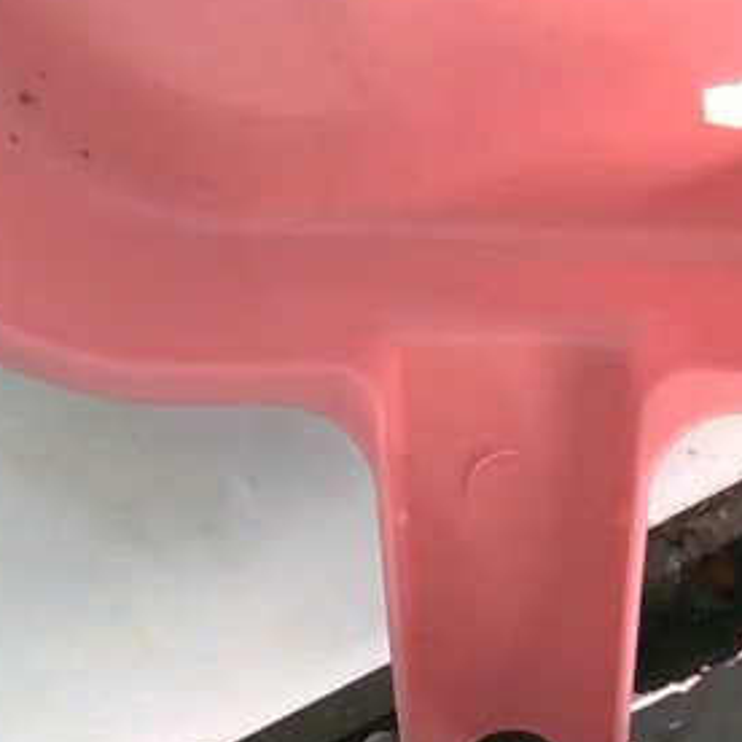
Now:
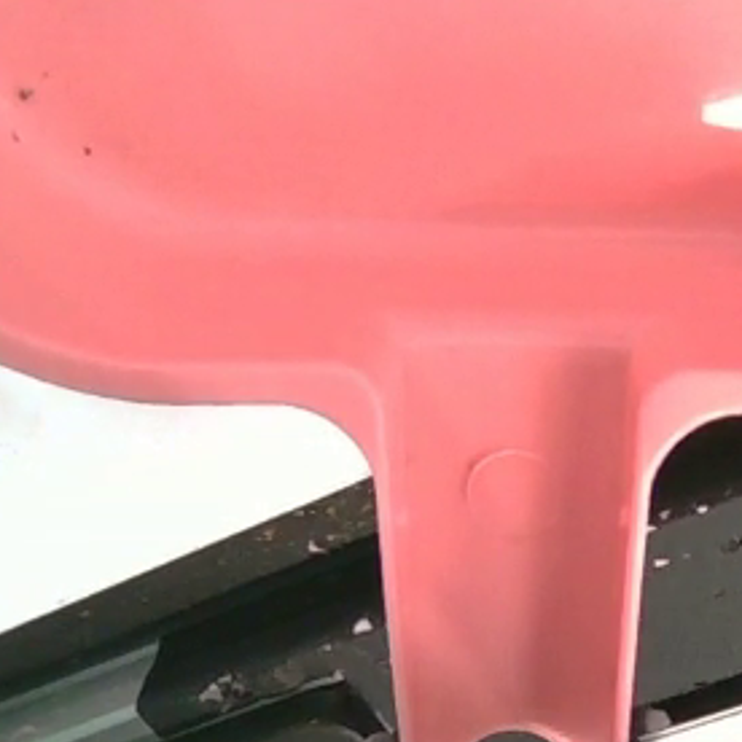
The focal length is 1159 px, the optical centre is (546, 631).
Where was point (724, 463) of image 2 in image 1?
out of view
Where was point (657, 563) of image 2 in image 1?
out of view
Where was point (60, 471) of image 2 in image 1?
out of view
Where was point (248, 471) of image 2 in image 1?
out of view
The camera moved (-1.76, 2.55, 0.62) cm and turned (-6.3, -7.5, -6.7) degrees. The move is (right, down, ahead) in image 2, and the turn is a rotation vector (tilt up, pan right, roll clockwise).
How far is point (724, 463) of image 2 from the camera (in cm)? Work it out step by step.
Match in image 1: out of view, so can't triangulate
Estimated depth ~ 19.3 cm
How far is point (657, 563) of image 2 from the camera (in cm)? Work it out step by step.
Match in image 1: out of view, so can't triangulate
Estimated depth ~ 20.3 cm
